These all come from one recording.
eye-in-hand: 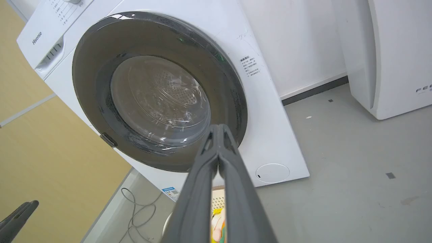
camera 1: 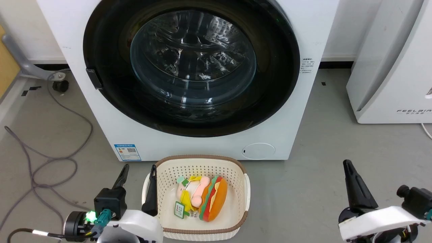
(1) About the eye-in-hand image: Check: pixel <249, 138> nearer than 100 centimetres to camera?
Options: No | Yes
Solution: Yes
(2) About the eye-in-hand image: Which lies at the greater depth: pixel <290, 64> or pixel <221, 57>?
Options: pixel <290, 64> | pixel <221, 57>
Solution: pixel <290, 64>
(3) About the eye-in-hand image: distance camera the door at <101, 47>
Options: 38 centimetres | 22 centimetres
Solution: 38 centimetres
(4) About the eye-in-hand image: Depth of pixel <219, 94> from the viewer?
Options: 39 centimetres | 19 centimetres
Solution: 39 centimetres
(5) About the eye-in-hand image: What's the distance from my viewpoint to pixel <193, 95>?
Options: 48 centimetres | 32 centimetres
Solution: 48 centimetres
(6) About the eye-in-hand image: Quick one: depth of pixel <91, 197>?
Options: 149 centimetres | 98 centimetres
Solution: 98 centimetres
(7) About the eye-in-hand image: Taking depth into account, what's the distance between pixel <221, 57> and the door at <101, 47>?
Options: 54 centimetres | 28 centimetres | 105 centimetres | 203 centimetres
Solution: 28 centimetres
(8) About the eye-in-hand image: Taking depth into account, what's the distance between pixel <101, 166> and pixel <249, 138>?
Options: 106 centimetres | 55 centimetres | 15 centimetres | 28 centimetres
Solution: 106 centimetres
